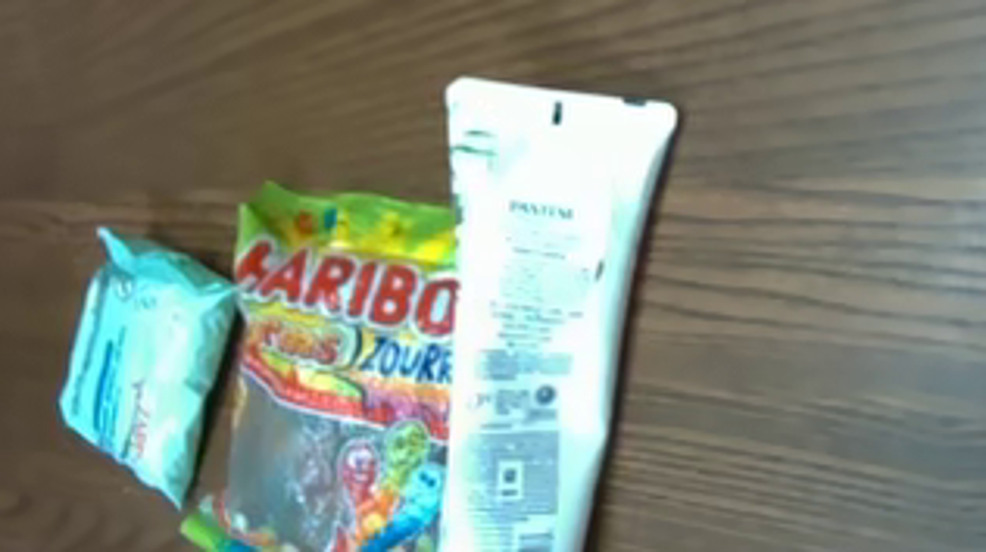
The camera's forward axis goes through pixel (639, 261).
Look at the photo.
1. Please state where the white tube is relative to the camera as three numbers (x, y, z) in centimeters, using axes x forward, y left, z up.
(34.1, 2.8, 3.6)
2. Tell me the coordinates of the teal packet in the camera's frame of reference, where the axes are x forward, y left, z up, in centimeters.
(43.9, 20.8, -1.6)
